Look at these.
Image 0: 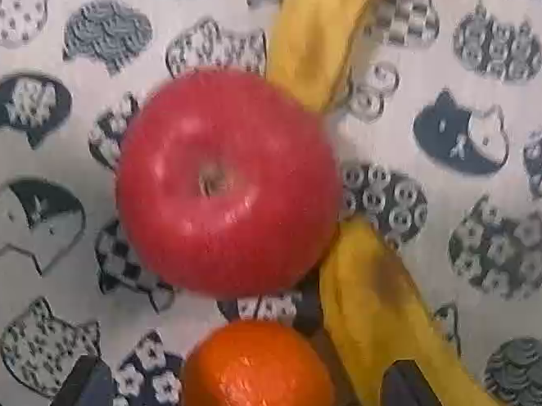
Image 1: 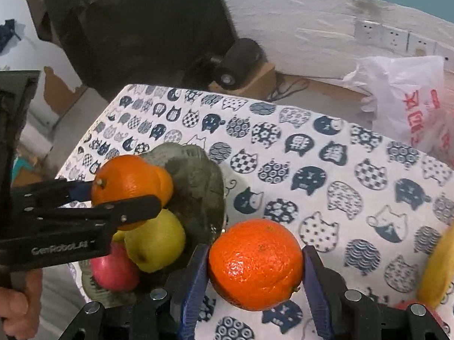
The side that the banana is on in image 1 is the right.
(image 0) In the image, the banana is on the right.
